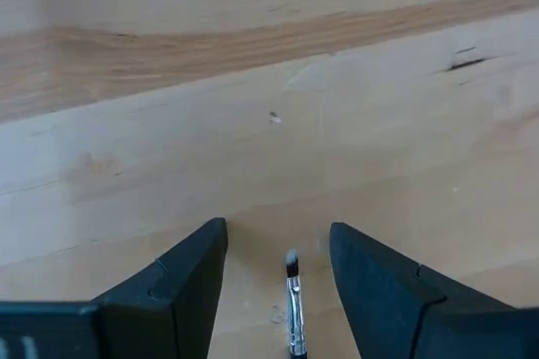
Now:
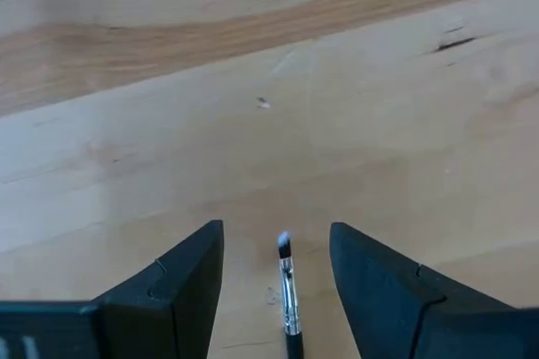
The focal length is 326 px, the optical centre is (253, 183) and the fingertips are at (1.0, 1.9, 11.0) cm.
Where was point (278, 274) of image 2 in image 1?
[285, 293]
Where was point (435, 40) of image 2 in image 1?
[447, 60]
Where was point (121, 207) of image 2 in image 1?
[120, 223]
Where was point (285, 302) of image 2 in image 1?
[291, 321]
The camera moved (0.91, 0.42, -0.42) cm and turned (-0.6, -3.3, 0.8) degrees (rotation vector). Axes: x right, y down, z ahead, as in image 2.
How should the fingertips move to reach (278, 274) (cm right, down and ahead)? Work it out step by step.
Same point in image 1: (285, 293)
Lens distortion: small
Without the rotation = (285, 293) rotated by (0.6, 3.3, -0.8) degrees = (305, 289)
Shift in x = 305 - 278 = 27 px
Pixels from centre = 305 - 253 = 52 px
Depth = (focal length * move right - pixels from centre * move ahead) / shift = (326 * 0.91 - 52 * (-0.42)) / 27 = (296.66 - (-21.84)) / 27 = 318.5 / 27 = 11.8 cm
Right of the camera = (x - centre x) * depth / focal length = (278 - 253) * 11.8 / 326 = 0.9 cm
Down from the camera = (y - centre y) * depth / focal length = (274 - 183) * 11.8 / 326 = 3.3 cm
Offset = (right, down, depth) - fingertips = (0.9, 3.3, 11.8) - (1.0, 1.9, 11.0) = (-0.1, 1.4, 0.8) cm
Between the fingers? maybe
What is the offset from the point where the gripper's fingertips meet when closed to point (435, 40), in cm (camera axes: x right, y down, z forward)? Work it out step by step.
Same point in image 1: (447, 60)
Lens distortion: small
Without the rotation = (447, 60) rotated by (0.6, 3.3, -0.8) degrees = (472, 48)
Shift in x = 472 - 435 = 37 px
Pixels from centre = 472 - 253 = 219 px
Depth = (focal length * move right - pixels from centre * move ahead) / shift = (326 * 0.91 - 219 * (-0.42)) / 37 = (296.66 - (-91.98)) / 37 = 388.64 / 37 = 10.5 cm
Right of the camera = (x - centre x) * depth / focal length = (435 - 253) * 10.5 / 326 = 5.9 cm
Down from the camera = (y - centre y) * depth / focal length = (40 - 183) * 10.5 / 326 = -4.6 cm
Offset = (right, down, depth) - fingertips = (5.9, -4.6, 10.5) - (1.0, 1.9, 11.0) = (4.9, -6.5, -0.5) cm
Between the fingers? no
